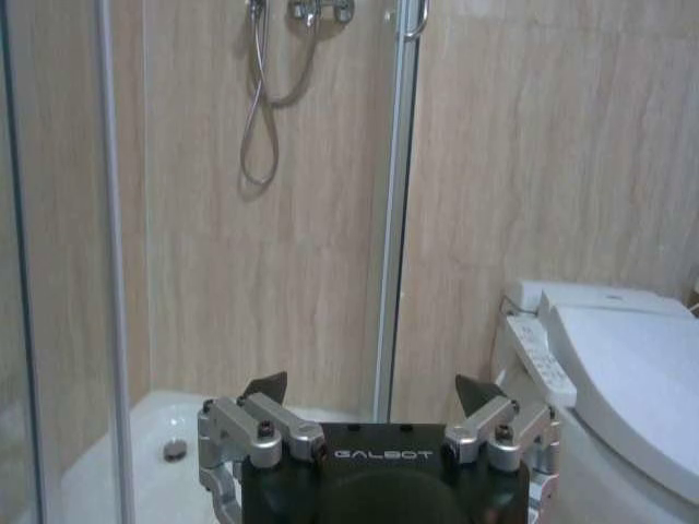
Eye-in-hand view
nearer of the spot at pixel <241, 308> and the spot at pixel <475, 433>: the spot at pixel <475, 433>
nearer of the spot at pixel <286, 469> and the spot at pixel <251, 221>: the spot at pixel <286, 469>
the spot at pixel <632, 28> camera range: 1.129m
